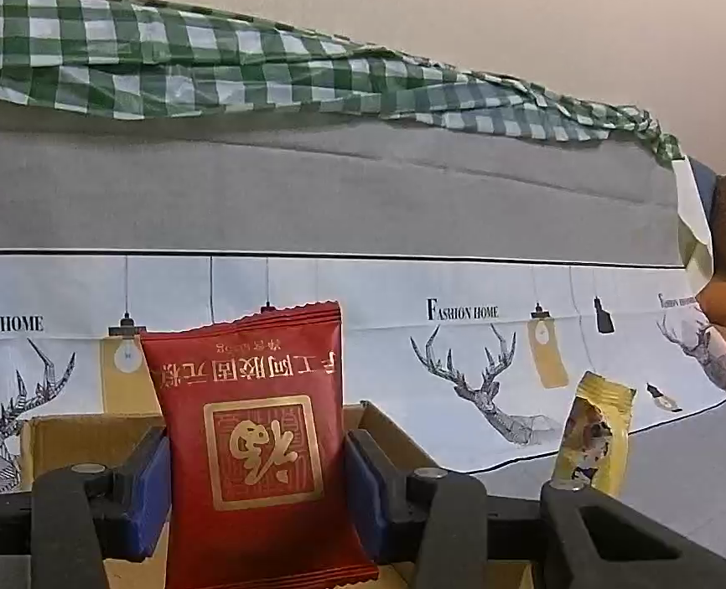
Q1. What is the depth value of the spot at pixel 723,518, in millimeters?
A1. 668 millimeters

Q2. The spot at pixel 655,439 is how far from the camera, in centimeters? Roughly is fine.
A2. 86 centimeters

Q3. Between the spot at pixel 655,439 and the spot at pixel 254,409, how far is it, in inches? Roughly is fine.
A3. 35 inches

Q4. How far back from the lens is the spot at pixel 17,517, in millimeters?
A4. 83 millimeters

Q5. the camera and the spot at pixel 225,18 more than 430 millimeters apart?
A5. Yep

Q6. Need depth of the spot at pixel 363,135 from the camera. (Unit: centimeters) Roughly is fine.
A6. 78 centimeters

